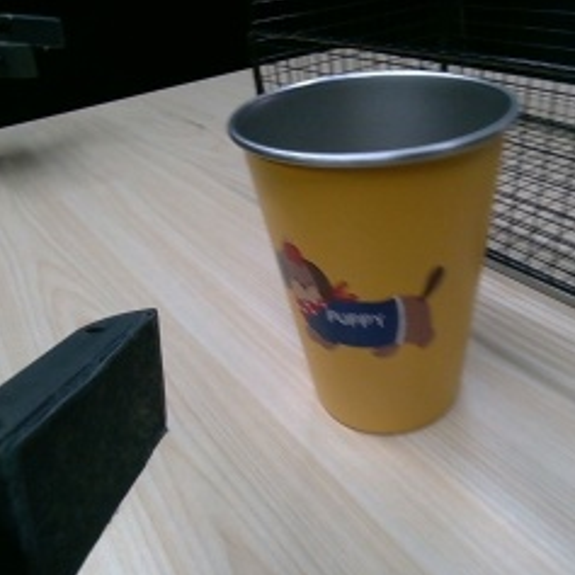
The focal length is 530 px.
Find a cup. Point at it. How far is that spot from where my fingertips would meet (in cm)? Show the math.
Where the fingertips would meet: pixel (397, 319), depth ≈ 11.2 cm
Cup: pixel (377, 241), depth ≈ 14.2 cm
Ahead = object depth − fingertip depth = 14.2 − 11.2 = 3.0 cm
Right of the fingertips ≈ -0.3 cm
Down from the fingertips ≈ -1.9 cm
Straight-line distance = √(ahead² + right² + down²) = √(3.0² + (-0.3)² + (-1.9)²) = 3.6 cm
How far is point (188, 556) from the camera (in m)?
0.165
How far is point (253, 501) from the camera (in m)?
0.180
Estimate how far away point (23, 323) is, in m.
0.274
